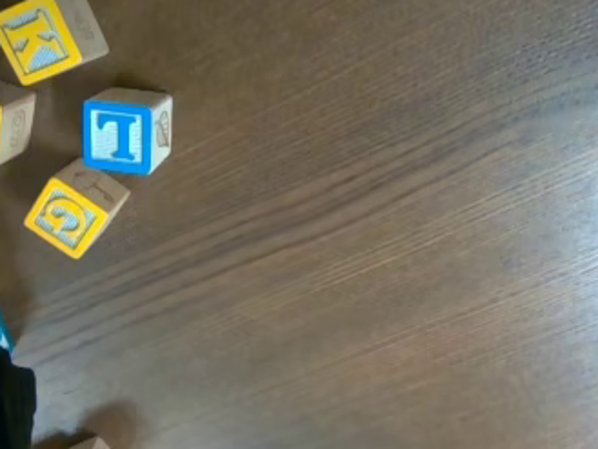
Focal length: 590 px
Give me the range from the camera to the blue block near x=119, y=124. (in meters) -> 0.252 meters.
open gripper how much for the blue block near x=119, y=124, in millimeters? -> 30 millimeters.
